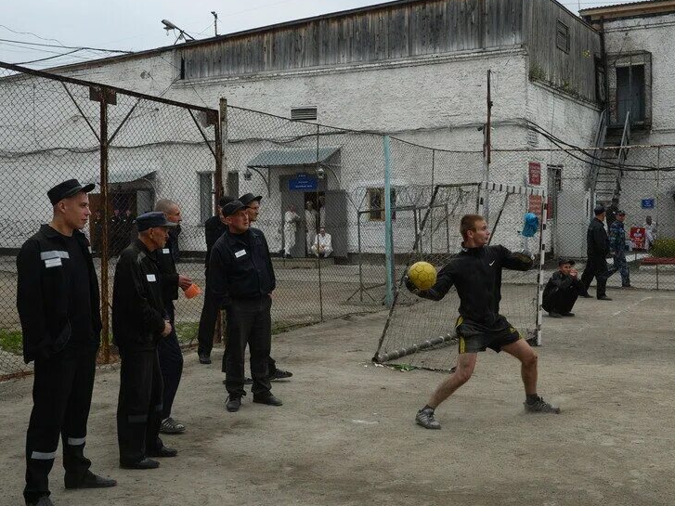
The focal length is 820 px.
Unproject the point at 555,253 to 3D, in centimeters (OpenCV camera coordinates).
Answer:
(620, 0, 2311)

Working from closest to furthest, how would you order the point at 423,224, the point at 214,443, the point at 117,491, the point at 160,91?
the point at 117,491 → the point at 214,443 → the point at 423,224 → the point at 160,91

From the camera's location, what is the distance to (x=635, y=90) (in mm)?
27255

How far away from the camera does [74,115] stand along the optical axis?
27.7 metres

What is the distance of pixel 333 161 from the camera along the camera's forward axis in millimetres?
24174

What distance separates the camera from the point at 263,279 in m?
7.18

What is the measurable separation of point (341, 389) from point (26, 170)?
74.7ft

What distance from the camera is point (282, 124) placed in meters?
25.2

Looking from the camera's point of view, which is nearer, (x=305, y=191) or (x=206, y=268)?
(x=206, y=268)

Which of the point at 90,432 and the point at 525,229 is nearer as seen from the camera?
the point at 90,432

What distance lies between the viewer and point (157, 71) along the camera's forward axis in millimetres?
27562

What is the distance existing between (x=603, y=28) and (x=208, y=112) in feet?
68.5

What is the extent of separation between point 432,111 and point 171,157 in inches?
351

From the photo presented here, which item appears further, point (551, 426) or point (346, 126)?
point (346, 126)

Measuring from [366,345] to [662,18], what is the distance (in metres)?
20.8

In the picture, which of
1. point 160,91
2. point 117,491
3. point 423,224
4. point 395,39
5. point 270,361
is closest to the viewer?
point 117,491

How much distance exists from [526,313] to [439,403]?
736 centimetres

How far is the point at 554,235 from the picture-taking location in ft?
75.4

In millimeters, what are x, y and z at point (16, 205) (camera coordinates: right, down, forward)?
(-10667, -1575, 27299)

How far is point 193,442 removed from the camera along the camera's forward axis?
5968 mm

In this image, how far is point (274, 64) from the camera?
25539 mm

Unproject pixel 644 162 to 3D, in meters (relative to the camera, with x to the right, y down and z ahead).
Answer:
(10.09, -2.99, 26.60)

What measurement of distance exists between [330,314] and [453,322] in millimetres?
2259
